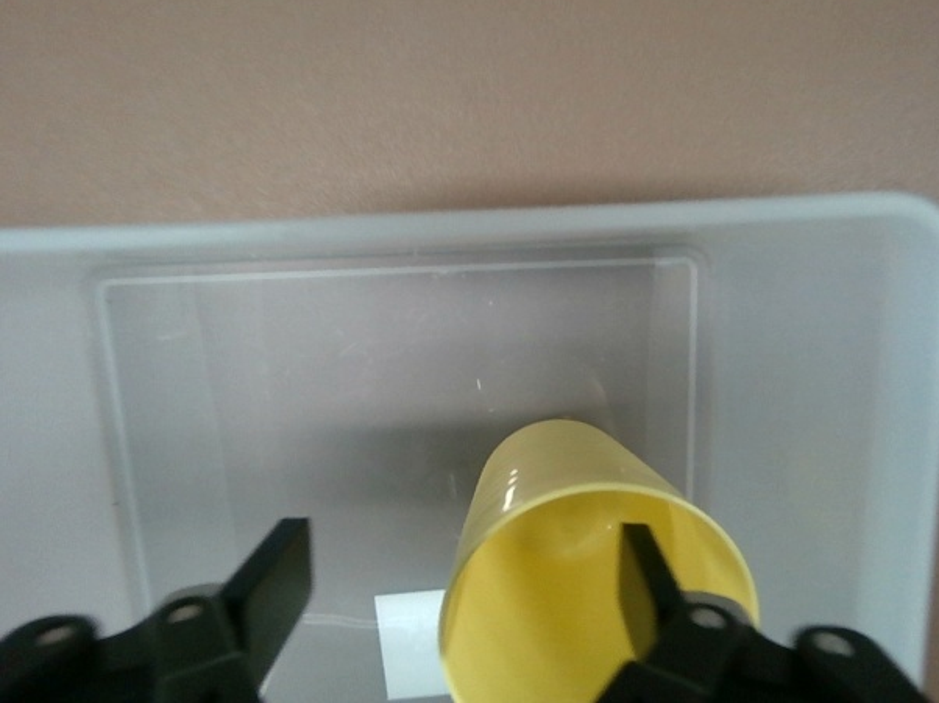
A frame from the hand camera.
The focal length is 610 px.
To stop the cup @ (591,579) from being pushed sideways into the white label @ (409,639), which side of the cup @ (591,579) should a stopper go on, left or right, as the camera sees it? Left
If every pixel's x is replaced by image width minus x, does the white label @ (409,639) then sit to the left or right of the cup @ (591,579)? Right
